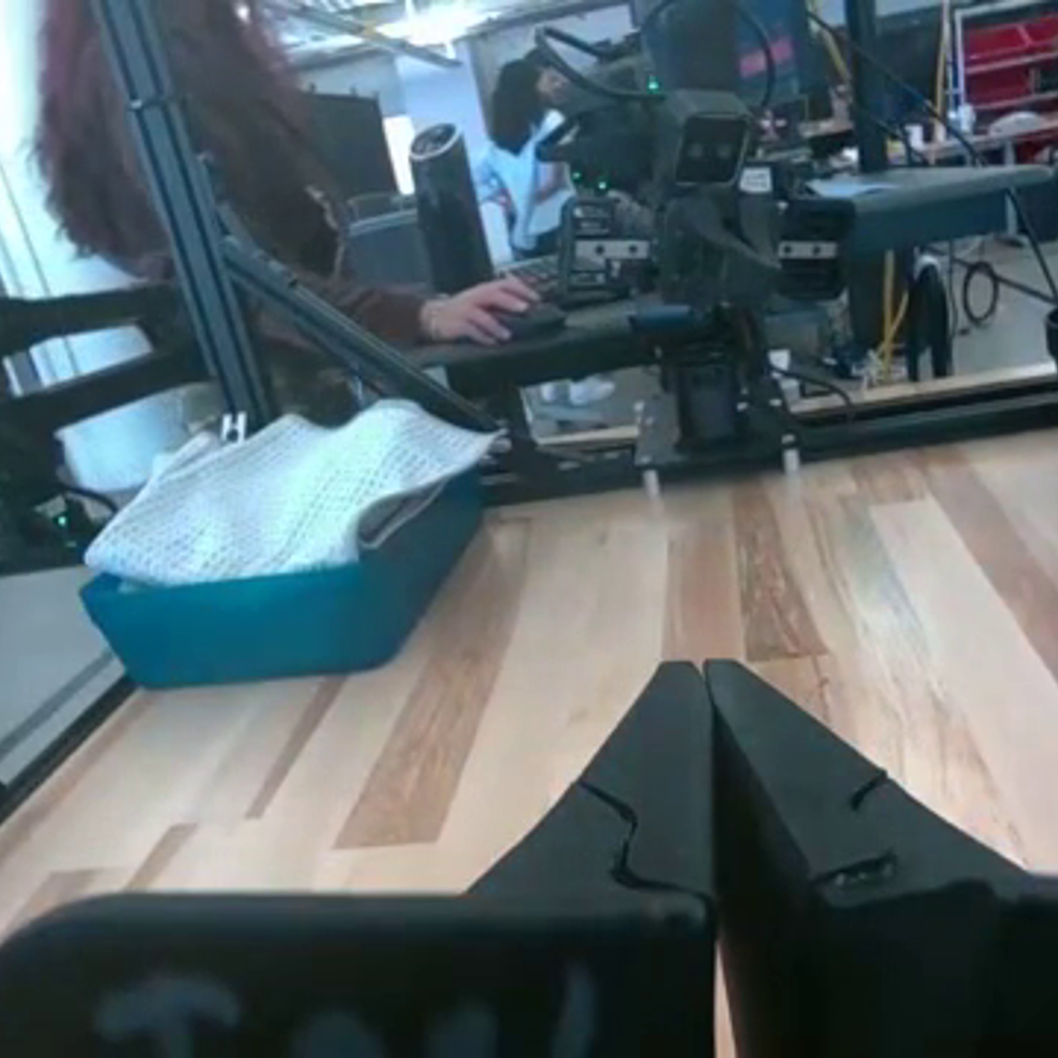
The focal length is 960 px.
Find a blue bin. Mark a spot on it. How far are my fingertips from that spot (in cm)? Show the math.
Where the fingertips would meet: pixel (688, 697), depth: about 10.9 cm
Blue bin: pixel (315, 621), depth: about 52.7 cm
Ahead = object depth - fingertip depth = 52.7 - 10.9 = 41.8 cm
Right of the fingertips: about -16.5 cm
Down from the fingertips: about 2.9 cm
Total distance = sqrt(ahead^2 + right^2 + down^2) = sqrt(41.8^2 + (-16.5)^2 + 2.9^2) = 45.0 cm
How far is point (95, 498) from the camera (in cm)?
85.6
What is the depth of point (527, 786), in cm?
41.1
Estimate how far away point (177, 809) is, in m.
0.441
